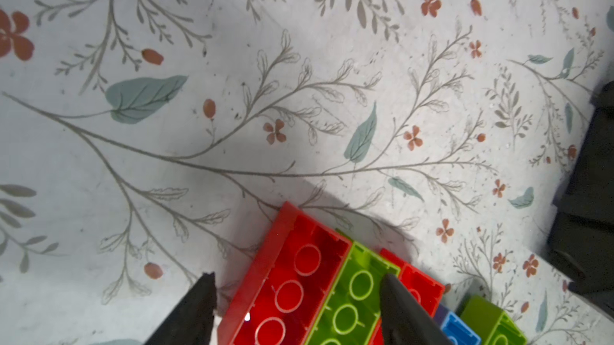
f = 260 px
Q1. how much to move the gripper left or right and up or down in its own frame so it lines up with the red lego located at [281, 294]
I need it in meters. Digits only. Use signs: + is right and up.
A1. -0.006, -0.020

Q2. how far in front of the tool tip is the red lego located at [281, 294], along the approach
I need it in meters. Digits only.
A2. 0.011

